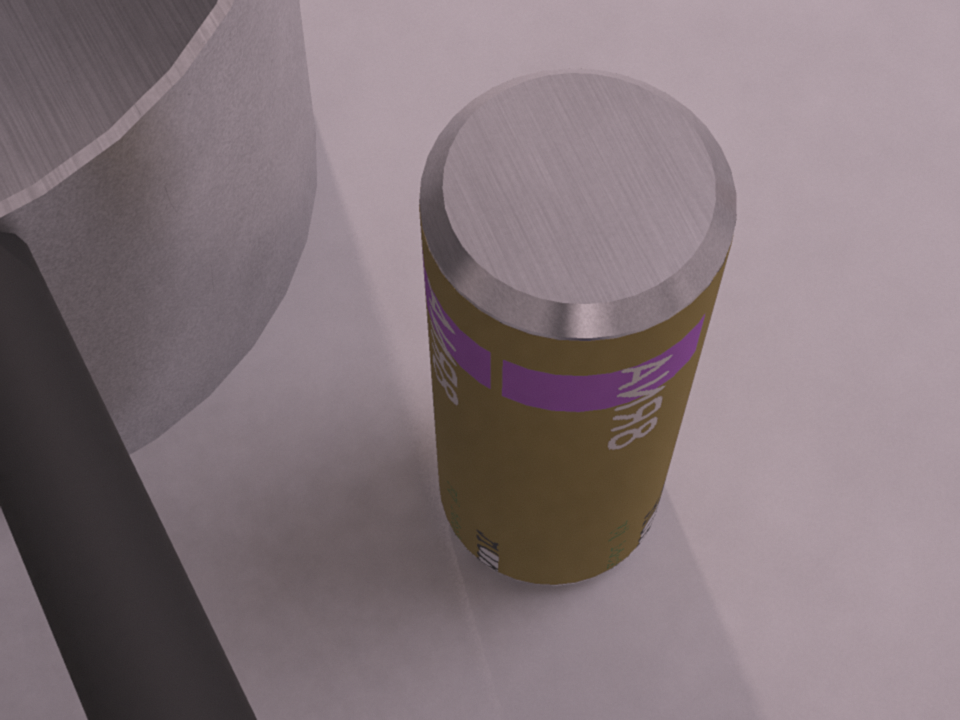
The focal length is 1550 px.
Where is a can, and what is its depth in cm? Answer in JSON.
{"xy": [567, 312], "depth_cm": 24.5}
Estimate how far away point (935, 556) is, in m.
0.366
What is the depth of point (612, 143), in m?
0.258
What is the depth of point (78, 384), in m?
0.257
